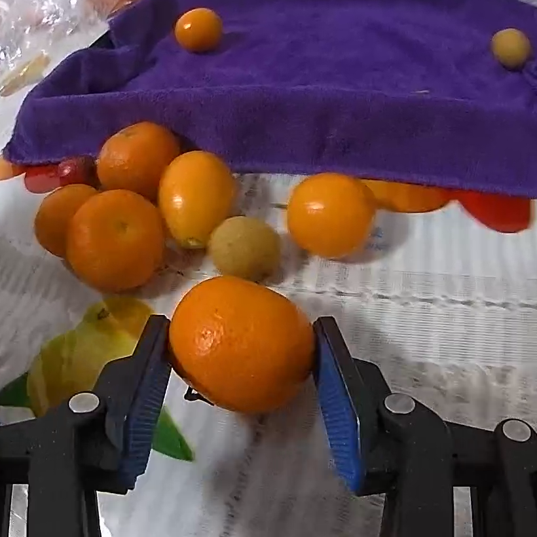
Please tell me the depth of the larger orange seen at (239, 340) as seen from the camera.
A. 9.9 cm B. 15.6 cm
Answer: A.
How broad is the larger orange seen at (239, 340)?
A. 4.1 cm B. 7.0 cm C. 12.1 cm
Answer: A.
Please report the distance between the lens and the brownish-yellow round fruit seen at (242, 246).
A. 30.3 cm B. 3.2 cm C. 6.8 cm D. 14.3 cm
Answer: D.
